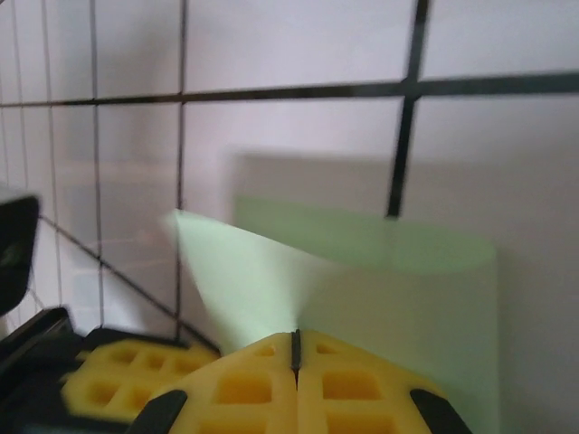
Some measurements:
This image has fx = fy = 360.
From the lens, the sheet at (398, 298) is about 9 cm away.
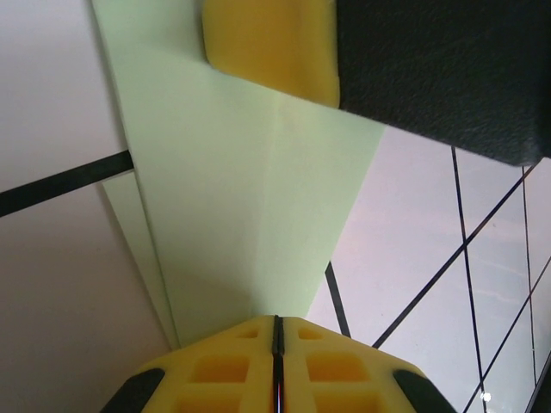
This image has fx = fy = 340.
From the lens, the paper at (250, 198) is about 9 cm away.
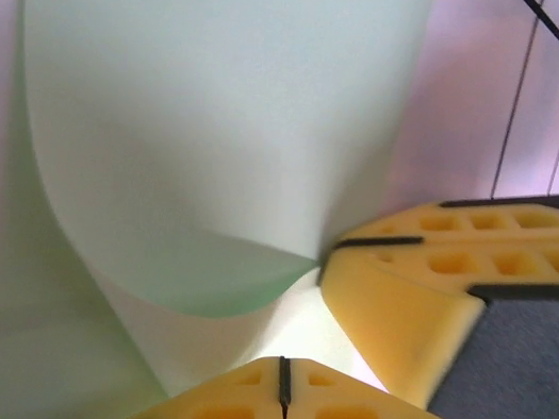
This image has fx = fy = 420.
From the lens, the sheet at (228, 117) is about 8 cm away.
